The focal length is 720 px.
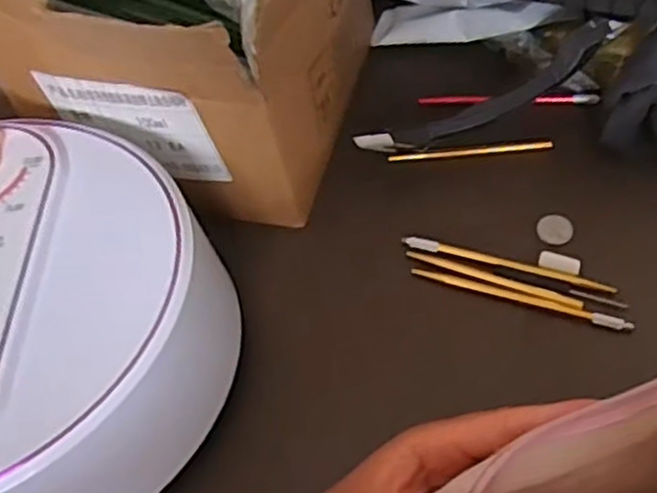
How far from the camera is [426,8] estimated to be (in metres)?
0.548

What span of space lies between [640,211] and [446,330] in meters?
0.147

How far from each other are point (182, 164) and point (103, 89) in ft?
0.181

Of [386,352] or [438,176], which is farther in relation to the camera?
[438,176]

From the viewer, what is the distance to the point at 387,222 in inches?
17.55

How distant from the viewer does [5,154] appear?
1.276 ft

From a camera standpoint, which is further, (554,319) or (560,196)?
(560,196)

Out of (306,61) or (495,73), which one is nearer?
(306,61)

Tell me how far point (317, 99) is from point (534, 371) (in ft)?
0.659

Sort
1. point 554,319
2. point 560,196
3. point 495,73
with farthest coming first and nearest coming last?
point 495,73
point 560,196
point 554,319

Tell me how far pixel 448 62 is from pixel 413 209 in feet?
0.497

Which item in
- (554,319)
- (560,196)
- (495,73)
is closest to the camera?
(554,319)

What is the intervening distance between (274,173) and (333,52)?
0.268 feet

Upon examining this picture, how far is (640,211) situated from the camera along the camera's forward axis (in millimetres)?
425

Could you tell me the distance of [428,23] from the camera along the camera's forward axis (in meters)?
0.529

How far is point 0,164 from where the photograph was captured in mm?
387

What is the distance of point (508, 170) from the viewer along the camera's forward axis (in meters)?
0.456

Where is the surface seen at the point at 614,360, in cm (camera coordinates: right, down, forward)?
(16.1, 6.4, 37.8)

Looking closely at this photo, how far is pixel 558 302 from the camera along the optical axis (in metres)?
0.392

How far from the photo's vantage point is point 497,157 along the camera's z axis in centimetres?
46.7

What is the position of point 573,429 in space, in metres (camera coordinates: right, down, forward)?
(0.096, 0.072, 0.265)

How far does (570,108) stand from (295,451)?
0.293 meters

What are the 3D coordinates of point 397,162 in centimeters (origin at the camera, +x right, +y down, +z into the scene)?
(4.9, -5.5, 47.5)
